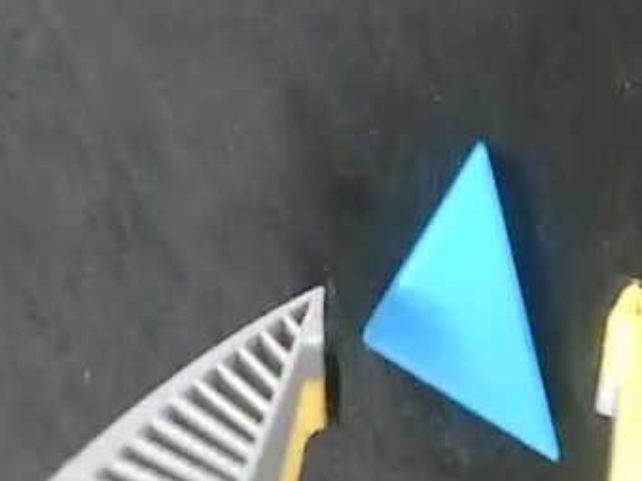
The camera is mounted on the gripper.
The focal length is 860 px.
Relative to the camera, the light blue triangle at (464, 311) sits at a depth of 12.9 centimeters.
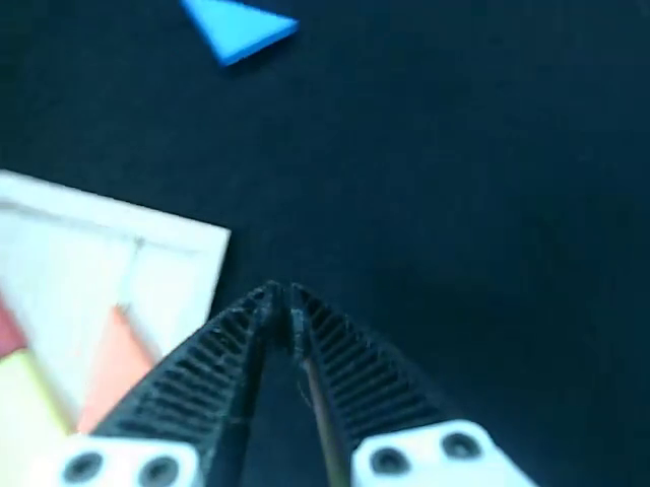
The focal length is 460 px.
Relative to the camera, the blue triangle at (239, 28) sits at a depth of 19.7 centimeters.
